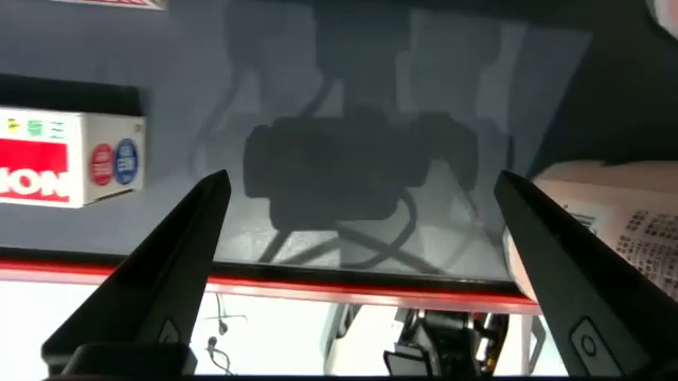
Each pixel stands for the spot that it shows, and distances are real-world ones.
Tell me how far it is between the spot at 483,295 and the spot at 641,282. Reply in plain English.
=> Taking depth into account, the spot at 483,295 and the spot at 641,282 are 120mm apart.
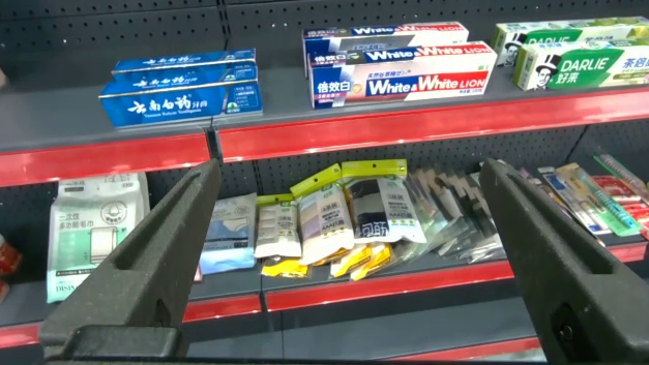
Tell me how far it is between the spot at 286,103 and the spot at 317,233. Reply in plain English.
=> Taking depth into account, the spot at 286,103 and the spot at 317,233 are 351mm apart.
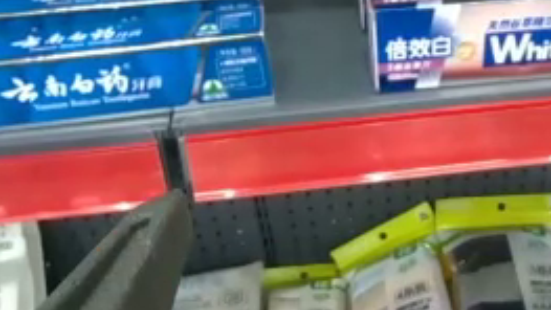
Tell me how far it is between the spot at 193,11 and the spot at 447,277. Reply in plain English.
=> Taking depth into account, the spot at 193,11 and the spot at 447,277 are 428mm apart.
